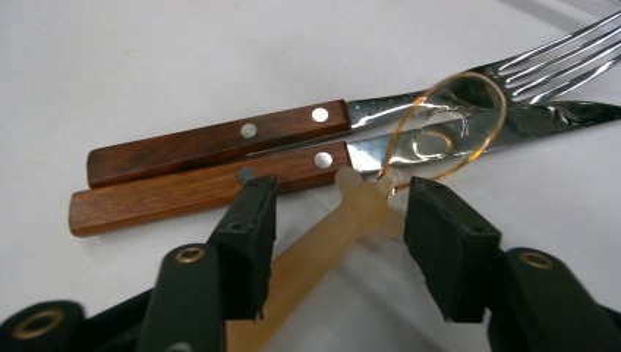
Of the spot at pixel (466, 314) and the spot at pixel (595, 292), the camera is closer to the spot at pixel (466, 314).
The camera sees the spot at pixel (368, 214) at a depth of 0.08 metres.
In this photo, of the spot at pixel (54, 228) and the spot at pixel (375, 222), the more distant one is the spot at pixel (54, 228).
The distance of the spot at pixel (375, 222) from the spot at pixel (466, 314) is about 0.03 metres.
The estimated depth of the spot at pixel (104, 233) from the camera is 0.11 metres.
